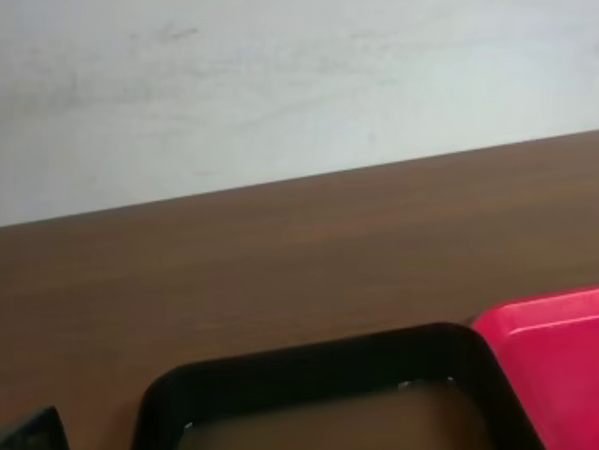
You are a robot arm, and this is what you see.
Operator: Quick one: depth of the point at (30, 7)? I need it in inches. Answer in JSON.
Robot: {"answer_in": 20.6}
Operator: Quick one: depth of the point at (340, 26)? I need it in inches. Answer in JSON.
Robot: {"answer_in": 21.7}
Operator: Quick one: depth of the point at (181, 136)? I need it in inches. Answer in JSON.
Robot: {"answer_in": 23.1}
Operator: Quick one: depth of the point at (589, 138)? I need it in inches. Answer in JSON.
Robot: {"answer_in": 24.4}
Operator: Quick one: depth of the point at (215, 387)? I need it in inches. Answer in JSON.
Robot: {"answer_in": 12.6}
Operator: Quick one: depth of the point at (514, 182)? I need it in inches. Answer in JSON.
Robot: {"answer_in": 21.6}
